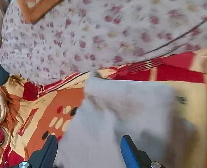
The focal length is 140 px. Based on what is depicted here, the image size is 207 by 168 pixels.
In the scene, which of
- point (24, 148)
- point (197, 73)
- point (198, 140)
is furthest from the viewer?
point (24, 148)

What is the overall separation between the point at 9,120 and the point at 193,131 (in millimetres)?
737

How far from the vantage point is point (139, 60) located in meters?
0.400

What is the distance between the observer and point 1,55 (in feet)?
2.596

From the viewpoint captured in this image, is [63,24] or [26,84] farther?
[26,84]

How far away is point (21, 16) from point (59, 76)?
0.372 m

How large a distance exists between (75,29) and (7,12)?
1.650 feet

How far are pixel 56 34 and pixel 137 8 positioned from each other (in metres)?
0.335

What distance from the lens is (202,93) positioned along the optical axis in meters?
0.225

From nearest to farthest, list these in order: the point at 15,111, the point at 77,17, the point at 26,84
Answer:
the point at 77,17
the point at 15,111
the point at 26,84

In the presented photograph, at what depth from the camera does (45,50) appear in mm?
587

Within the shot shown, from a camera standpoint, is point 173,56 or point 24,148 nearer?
point 173,56

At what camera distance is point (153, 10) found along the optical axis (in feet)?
1.090

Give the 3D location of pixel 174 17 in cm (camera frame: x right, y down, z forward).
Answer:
(19.4, -18.4, 30.8)

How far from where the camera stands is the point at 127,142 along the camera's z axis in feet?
0.341

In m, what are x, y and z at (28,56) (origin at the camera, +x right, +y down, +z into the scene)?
(-0.402, -0.163, 0.671)

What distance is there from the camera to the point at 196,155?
0.151 m

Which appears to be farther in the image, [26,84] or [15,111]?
[26,84]

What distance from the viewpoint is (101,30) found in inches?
16.73

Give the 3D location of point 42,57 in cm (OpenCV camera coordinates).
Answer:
(-28.4, -13.3, 60.7)

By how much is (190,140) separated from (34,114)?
0.538 metres

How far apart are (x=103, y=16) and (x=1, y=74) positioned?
0.997 m

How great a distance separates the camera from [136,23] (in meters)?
0.366
